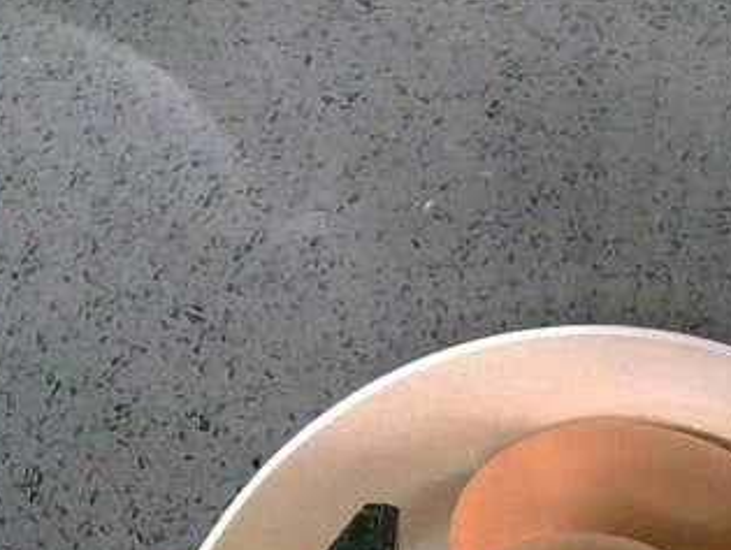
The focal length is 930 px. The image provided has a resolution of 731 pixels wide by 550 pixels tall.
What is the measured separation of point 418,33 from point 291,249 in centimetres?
6.8

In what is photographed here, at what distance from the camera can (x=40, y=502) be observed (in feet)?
0.63

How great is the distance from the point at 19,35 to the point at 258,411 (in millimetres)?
138

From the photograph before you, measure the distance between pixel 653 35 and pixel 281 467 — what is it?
147 millimetres

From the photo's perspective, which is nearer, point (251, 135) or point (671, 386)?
point (671, 386)

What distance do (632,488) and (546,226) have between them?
82 millimetres

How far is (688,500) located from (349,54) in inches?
5.90

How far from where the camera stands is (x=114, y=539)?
0.18 m

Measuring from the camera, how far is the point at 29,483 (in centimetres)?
19.4

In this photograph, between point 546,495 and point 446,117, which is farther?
point 446,117

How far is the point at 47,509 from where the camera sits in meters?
0.19

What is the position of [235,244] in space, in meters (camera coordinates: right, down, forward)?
(-0.028, -0.006, 0.214)

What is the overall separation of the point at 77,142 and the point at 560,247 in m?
0.12

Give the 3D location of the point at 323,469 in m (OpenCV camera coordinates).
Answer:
(-0.006, 0.029, 0.138)

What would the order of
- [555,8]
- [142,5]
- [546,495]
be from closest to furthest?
[546,495], [555,8], [142,5]

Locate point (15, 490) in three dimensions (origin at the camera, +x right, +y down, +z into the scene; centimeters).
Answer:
(-7.0, 4.4, 19.4)

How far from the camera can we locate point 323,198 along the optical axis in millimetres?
215

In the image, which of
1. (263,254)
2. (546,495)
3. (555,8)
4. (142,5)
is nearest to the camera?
(546,495)

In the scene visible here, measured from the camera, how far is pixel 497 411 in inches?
5.53

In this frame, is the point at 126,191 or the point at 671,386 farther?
the point at 126,191

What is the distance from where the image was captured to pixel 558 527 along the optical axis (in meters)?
0.13

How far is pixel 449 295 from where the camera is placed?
0.640 feet

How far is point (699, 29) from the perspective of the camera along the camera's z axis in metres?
0.22
